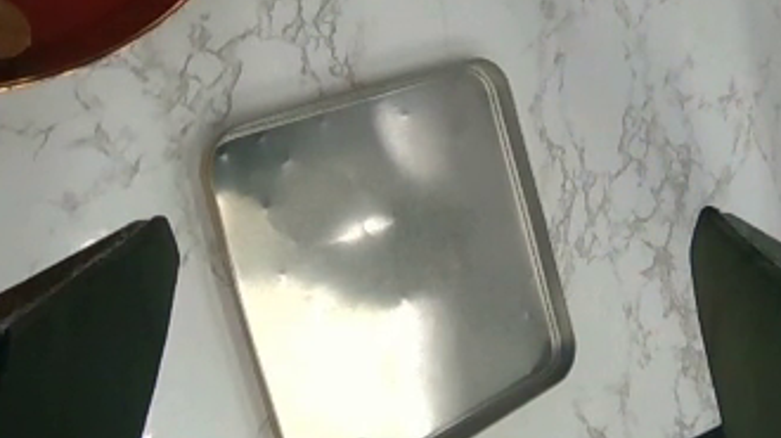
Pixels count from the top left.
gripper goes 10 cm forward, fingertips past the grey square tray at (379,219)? No.
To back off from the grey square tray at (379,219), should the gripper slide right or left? right
